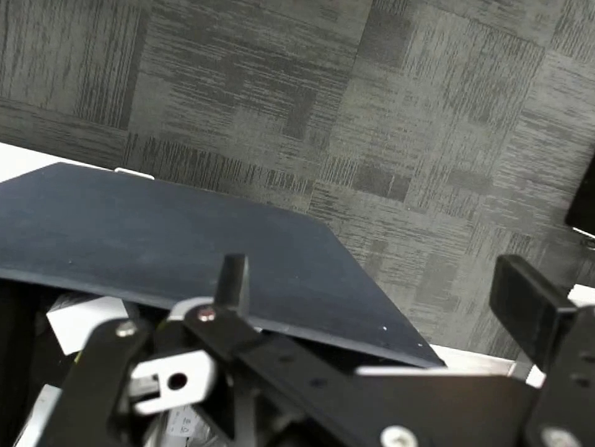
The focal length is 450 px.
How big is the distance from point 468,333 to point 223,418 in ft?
6.160

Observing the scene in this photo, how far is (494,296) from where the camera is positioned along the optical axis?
16.2cm

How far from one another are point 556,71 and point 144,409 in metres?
1.788

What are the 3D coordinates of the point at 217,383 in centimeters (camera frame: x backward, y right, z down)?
(-11.1, -1.9, 3.9)

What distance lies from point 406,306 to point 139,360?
67.14 inches

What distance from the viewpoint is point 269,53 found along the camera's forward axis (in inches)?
54.57

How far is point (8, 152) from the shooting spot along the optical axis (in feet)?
4.079

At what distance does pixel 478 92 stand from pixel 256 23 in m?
0.760

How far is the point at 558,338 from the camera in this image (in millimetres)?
127

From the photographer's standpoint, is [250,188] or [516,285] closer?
[516,285]

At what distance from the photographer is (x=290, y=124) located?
1463 millimetres

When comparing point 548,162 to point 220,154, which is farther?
point 548,162

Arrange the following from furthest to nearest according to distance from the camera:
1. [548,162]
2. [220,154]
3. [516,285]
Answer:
1. [548,162]
2. [220,154]
3. [516,285]

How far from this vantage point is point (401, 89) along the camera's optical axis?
1485mm

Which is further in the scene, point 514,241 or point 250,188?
point 514,241

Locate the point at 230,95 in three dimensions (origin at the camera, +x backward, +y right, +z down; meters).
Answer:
(-1.404, -0.207, -0.397)

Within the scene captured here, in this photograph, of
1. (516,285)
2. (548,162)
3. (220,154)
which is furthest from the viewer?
(548,162)

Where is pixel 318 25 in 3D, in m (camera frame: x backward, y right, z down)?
(-1.385, 0.064, -0.600)

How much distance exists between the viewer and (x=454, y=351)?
71.62 inches

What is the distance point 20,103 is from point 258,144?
0.703 meters

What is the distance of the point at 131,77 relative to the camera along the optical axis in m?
1.338

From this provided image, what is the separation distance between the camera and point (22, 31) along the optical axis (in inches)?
49.44

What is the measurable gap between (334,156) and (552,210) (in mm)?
858
